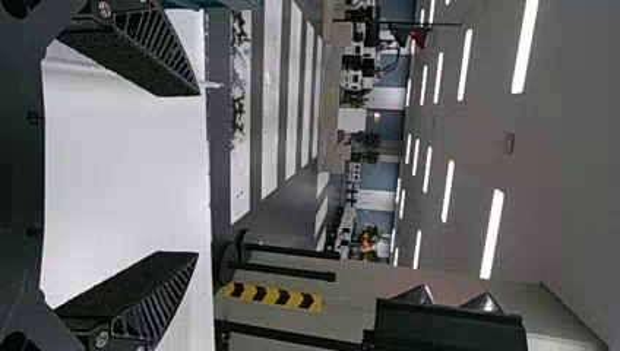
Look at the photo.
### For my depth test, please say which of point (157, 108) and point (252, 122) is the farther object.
point (252, 122)

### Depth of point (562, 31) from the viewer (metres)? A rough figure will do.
2.9

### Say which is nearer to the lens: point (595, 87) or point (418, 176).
point (595, 87)

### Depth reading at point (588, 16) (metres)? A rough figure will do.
2.5

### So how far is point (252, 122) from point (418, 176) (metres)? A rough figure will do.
7.8

